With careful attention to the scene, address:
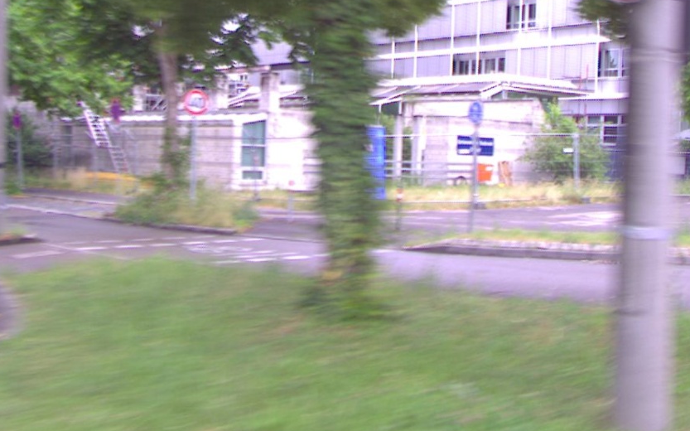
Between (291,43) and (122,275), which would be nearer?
(122,275)

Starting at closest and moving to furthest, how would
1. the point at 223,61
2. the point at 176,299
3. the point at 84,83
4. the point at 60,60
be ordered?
the point at 176,299 < the point at 223,61 < the point at 84,83 < the point at 60,60

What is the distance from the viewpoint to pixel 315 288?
650 centimetres

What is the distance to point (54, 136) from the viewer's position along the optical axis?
139 ft

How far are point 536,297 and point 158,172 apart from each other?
14920mm

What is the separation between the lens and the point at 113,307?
7038 millimetres

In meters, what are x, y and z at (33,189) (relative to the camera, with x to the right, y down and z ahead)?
(-11.33, -0.93, 30.23)

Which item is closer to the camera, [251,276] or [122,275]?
[251,276]

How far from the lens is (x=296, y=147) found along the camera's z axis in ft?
112

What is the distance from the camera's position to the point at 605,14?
51.8 metres

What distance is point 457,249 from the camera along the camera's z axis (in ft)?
48.5

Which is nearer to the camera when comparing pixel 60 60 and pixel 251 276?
pixel 251 276

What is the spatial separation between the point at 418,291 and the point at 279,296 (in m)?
1.50

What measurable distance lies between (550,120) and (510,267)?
28.7m

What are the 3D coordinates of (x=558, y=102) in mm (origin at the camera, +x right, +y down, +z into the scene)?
(11971, -6073, 45419)

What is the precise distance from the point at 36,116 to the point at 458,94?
21.7 meters

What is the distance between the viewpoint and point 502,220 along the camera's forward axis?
16.2 meters

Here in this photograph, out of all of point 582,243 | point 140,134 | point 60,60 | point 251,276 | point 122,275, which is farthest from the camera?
point 140,134

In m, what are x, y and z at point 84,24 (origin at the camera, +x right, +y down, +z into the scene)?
(-6.56, -4.63, 20.66)

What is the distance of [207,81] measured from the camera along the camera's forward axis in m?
20.5

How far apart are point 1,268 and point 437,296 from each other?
5.86m

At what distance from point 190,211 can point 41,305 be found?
1105 centimetres

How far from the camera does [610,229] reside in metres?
15.2
